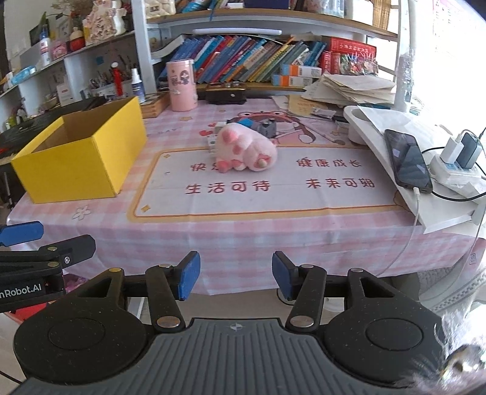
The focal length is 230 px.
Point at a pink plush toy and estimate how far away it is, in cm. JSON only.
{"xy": [242, 147], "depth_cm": 34.9}
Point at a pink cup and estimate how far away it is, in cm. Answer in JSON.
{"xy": [183, 92], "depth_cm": 60.4}
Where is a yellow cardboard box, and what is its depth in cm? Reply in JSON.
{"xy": [83, 156], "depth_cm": 29.2}
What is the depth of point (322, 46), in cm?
64.1
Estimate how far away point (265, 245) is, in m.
0.303
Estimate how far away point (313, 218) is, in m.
0.303
